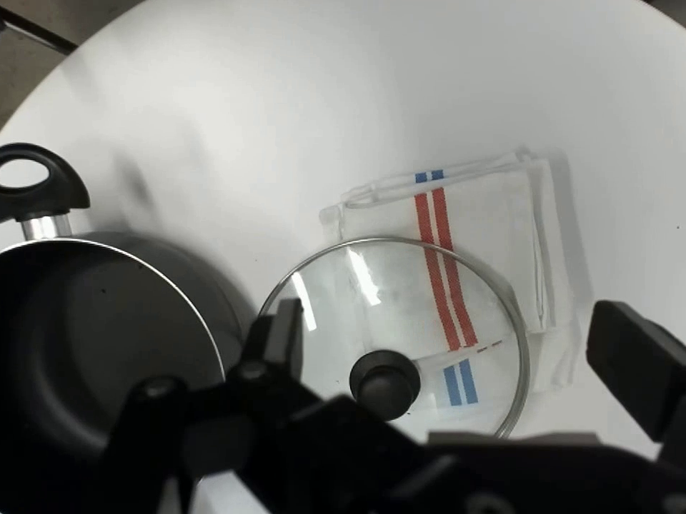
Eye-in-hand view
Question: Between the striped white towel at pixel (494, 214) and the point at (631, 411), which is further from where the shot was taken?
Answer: the striped white towel at pixel (494, 214)

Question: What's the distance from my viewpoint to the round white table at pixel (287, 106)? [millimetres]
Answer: 474 mm

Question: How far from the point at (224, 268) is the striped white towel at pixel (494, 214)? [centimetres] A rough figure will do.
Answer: 25 cm

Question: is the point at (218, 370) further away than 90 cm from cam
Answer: no

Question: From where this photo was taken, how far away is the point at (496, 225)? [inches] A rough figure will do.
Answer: 17 in

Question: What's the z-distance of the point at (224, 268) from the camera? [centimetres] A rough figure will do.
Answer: 50 cm

